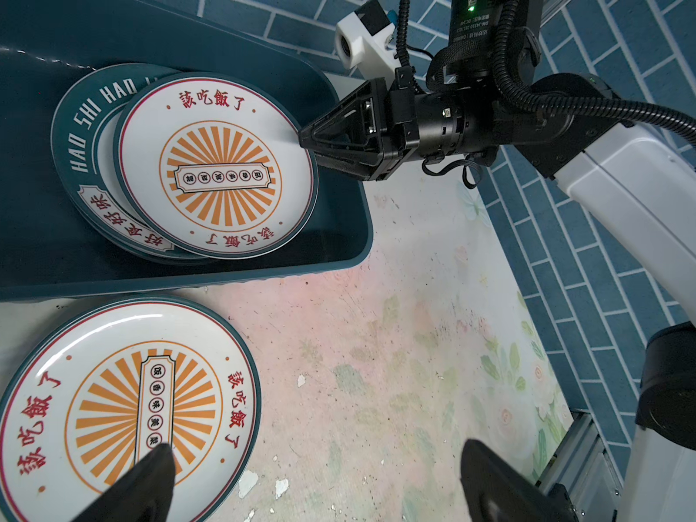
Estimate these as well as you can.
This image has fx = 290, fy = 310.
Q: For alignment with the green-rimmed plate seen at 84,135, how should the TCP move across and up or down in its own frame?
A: 18.8cm to the left / 8.3cm up
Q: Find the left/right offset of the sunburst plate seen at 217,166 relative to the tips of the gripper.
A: 9.5cm to the left
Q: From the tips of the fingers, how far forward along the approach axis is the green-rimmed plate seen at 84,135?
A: 21.0cm
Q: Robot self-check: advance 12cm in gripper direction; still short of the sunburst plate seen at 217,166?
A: Yes
